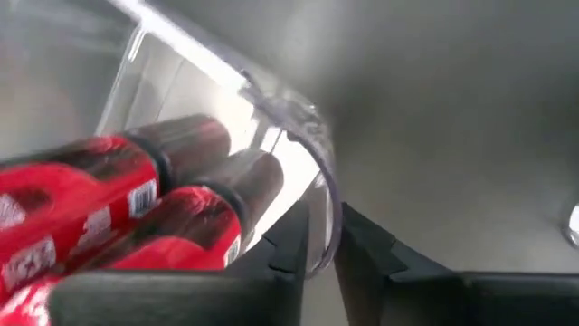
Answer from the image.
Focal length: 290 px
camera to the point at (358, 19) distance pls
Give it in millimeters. 180 mm
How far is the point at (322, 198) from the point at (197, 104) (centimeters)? 11.2 cm
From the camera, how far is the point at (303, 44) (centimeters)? 18.9 cm
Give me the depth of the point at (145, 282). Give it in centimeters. 3.5 cm
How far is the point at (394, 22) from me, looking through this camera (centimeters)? 17.7 cm
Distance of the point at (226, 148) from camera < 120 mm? nope
